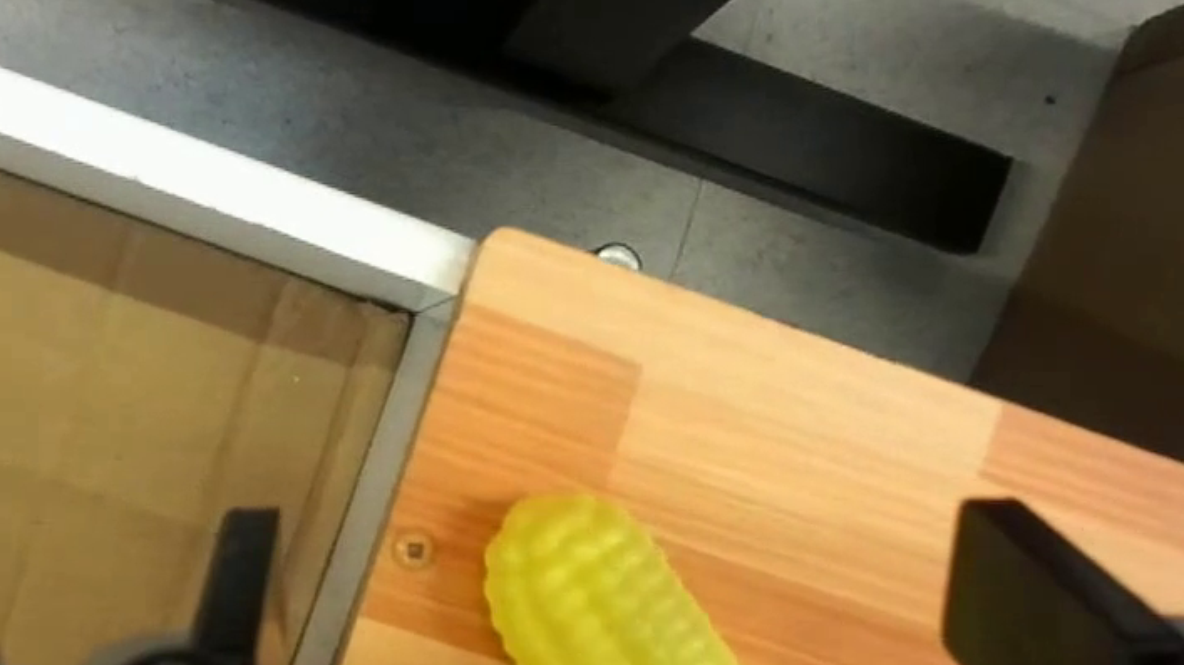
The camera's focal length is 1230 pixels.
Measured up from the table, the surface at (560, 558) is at 0.022 meters.
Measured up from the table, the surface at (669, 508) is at 0.000 meters.
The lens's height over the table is 0.224 meters.
